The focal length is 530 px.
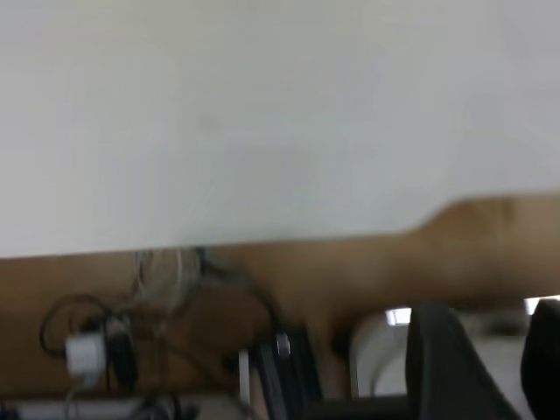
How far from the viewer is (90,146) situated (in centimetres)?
44.1

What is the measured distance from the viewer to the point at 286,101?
1.447 ft

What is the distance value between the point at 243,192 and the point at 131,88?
125 mm

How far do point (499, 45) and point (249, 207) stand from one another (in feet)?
0.796

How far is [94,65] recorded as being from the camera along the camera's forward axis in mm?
442

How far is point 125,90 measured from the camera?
0.442 meters

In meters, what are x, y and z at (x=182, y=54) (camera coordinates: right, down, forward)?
(-0.085, -0.133, 0.442)

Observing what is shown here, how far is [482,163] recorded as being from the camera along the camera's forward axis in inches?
17.28

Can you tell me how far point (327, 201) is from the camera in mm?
439

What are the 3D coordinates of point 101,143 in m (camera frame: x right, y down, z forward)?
(-0.151, -0.060, 0.441)

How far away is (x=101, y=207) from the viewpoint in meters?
0.440

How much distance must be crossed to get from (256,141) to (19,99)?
19.6cm

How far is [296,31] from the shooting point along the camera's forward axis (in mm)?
441

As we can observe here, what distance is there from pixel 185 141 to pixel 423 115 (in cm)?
19.6
